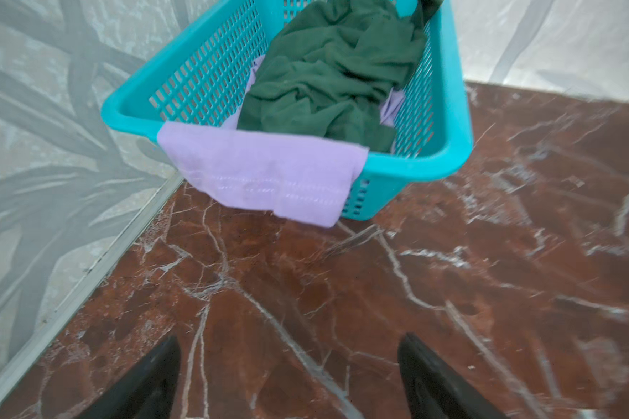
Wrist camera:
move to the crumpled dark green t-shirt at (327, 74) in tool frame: 4.1 cm to the right, 9.6 cm up, 20.9 cm forward
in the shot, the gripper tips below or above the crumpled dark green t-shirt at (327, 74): below
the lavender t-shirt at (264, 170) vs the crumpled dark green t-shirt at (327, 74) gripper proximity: the lavender t-shirt
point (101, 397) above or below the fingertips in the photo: below
